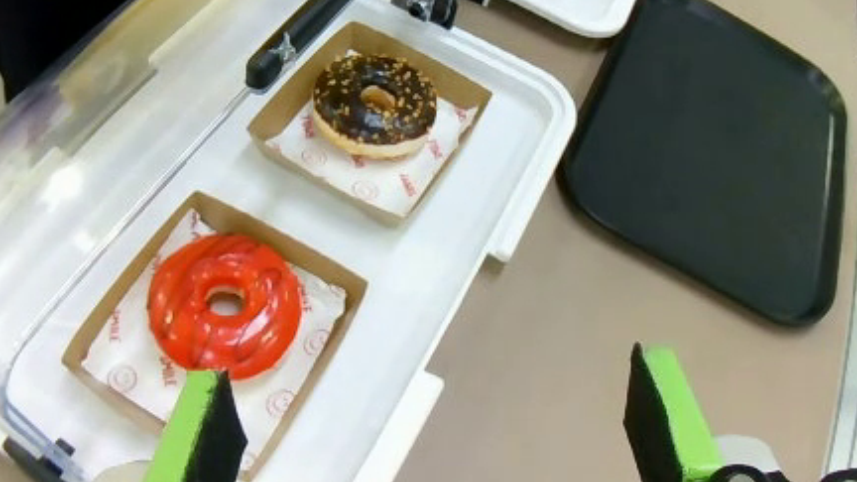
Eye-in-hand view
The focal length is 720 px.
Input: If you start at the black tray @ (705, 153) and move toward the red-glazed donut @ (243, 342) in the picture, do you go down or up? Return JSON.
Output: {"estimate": "down"}
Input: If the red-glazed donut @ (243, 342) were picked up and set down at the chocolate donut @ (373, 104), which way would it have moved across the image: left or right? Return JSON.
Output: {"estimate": "right"}
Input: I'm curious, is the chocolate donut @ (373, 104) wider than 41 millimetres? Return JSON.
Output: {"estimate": true}
